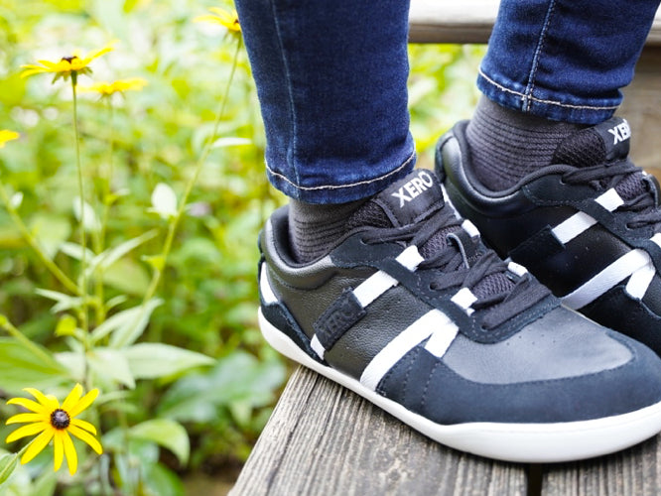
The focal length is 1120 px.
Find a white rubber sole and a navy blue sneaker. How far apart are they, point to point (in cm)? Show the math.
White rubber sole: pixel (505, 434), depth ≈ 61.7 cm
Navy blue sneaker: pixel (459, 336), depth ≈ 64.8 cm
Difference across the image ≈ 5.7 cm
Depth difference = 64.8 − 61.7 = 3.1 cm
Distance = √(difference across the image² + depth difference²) = √(5.7² + 3.1²) = 6.5 cm
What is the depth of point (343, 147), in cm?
63.6
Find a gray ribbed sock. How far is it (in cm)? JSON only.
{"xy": [510, 143], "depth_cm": 74.1}
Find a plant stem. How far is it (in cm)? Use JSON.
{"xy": [192, 183], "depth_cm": 74.9}
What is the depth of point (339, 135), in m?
0.63
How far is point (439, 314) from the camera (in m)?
0.65
